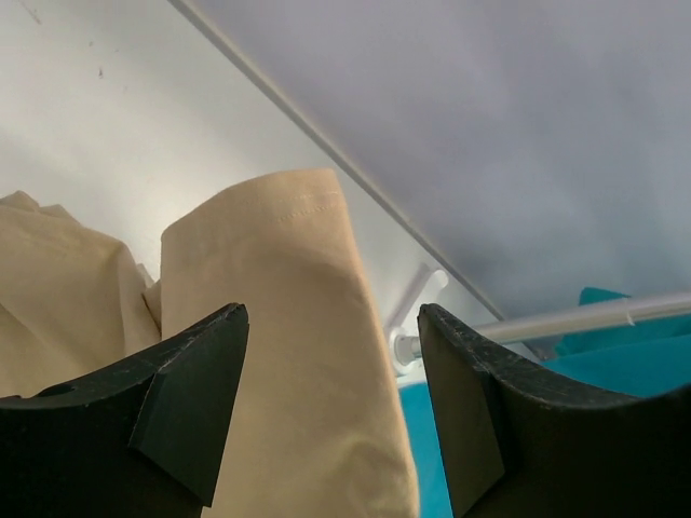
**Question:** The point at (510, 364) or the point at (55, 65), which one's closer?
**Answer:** The point at (510, 364)

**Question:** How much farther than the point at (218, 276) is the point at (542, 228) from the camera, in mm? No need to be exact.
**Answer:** 471 mm

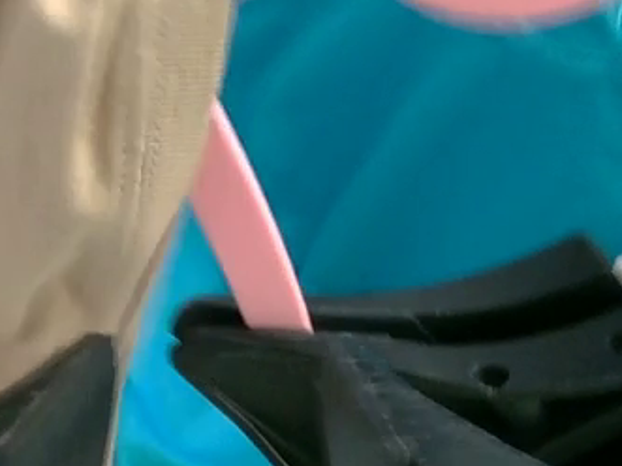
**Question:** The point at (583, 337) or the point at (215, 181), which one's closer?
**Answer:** The point at (215, 181)

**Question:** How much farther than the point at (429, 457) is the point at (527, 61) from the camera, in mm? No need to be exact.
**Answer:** 380 mm

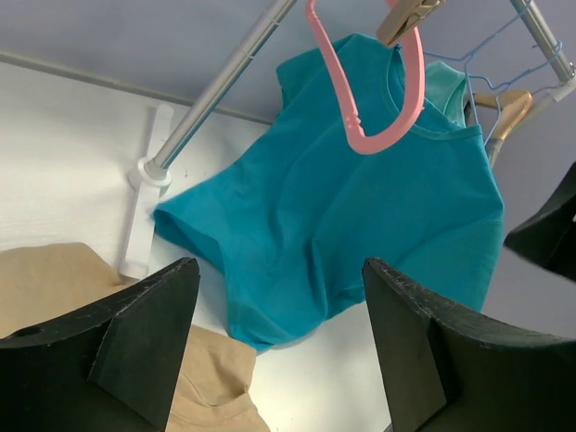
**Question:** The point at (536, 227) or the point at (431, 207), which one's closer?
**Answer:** The point at (536, 227)

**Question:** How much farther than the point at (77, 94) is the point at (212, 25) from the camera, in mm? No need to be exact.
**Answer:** 106 mm

